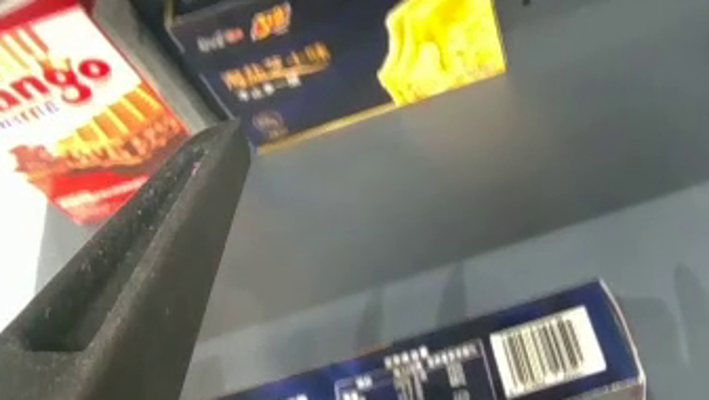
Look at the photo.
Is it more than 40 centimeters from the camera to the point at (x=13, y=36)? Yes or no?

No.

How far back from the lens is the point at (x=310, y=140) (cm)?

43.9

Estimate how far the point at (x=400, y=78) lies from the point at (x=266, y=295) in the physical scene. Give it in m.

0.147

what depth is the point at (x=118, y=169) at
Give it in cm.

42.0

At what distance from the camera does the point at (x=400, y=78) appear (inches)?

16.4

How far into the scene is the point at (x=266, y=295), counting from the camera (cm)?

38.2

